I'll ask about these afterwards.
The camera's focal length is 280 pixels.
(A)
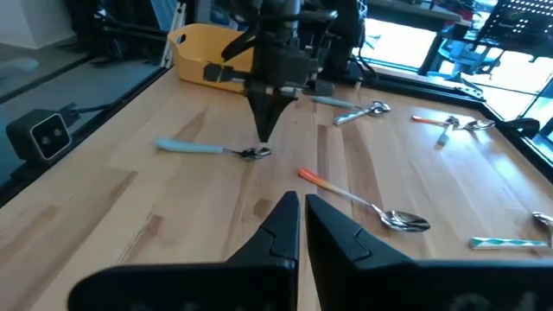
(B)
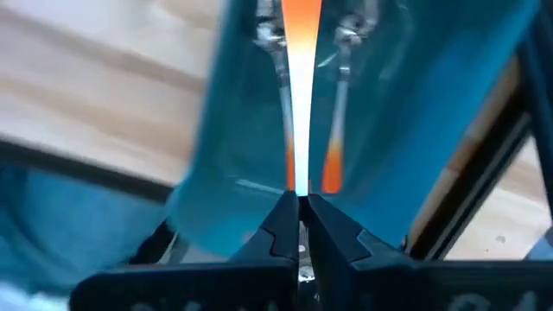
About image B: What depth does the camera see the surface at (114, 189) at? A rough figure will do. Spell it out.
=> twenty-four centimetres
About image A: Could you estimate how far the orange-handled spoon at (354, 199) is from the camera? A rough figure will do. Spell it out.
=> thirty-six centimetres
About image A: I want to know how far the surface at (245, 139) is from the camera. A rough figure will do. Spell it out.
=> forty-three centimetres
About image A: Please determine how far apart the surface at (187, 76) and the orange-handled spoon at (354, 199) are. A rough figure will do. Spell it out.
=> thirty-nine centimetres
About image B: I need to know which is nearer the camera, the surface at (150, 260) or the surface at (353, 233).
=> the surface at (353, 233)
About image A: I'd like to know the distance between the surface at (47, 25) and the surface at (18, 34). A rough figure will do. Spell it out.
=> twenty-one centimetres
